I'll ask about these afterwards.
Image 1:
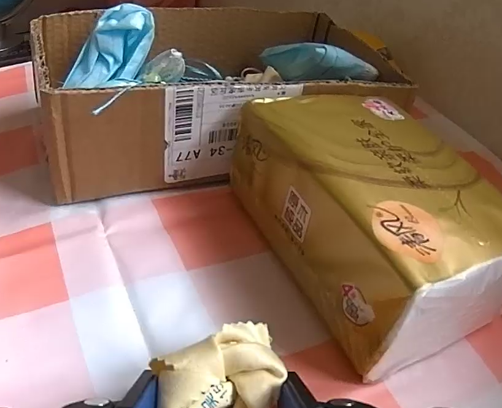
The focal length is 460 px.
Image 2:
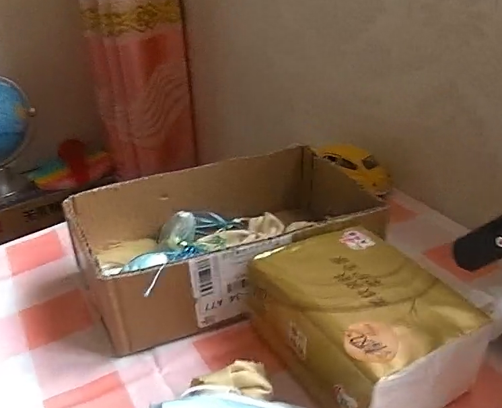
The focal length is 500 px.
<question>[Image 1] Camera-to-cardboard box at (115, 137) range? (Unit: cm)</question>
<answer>approx. 21.6 centimeters</answer>
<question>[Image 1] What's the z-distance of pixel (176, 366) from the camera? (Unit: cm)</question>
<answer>approx. 12.9 centimeters</answer>
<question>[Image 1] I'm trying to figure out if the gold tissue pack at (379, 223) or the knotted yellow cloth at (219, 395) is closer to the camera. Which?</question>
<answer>the knotted yellow cloth</answer>
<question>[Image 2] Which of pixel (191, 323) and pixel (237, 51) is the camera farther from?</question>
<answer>pixel (237, 51)</answer>
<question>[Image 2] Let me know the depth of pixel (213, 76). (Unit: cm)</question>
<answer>approx. 89.2 centimeters</answer>
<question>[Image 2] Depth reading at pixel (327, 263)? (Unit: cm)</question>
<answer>approx. 31.3 centimeters</answer>
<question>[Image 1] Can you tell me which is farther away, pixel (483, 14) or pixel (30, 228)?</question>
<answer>pixel (483, 14)</answer>
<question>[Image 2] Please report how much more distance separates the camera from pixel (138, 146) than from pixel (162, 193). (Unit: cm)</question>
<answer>approx. 50.6 centimeters</answer>
